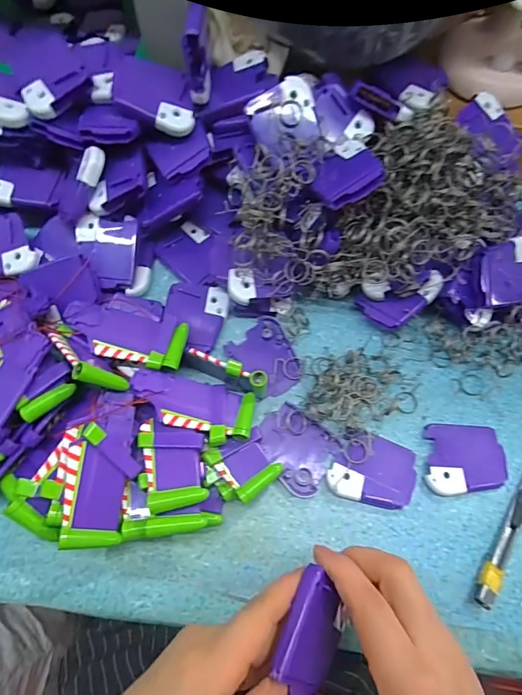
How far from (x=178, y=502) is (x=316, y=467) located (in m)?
0.11

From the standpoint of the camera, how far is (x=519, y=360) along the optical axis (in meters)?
0.34

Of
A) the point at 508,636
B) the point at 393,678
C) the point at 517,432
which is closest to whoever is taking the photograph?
the point at 393,678

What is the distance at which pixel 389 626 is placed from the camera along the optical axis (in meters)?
0.20

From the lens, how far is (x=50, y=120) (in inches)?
12.23

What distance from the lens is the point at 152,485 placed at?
0.880ft

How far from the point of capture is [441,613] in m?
0.28

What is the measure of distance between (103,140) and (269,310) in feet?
0.60

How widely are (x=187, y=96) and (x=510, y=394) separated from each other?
0.35 m

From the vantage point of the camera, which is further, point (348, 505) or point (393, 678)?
point (348, 505)

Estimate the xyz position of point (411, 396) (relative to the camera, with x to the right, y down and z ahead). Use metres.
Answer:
(0.123, 0.040, 0.333)

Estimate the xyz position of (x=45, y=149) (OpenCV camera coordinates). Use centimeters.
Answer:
(-17.8, -16.4, 33.7)

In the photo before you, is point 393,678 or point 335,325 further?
point 335,325

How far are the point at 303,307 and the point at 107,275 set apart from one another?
0.17 meters

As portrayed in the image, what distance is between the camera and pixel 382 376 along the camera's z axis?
333mm

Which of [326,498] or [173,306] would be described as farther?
[173,306]

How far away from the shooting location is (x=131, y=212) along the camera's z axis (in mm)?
344

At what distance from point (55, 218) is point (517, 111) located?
424 mm

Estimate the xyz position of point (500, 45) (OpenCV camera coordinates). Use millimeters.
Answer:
(214, -270, 364)

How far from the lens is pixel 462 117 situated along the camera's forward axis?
0.35 m

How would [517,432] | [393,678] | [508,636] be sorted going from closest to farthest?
[393,678] < [508,636] < [517,432]

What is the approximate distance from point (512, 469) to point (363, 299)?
173 mm

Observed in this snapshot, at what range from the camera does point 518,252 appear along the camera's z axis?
32.2cm
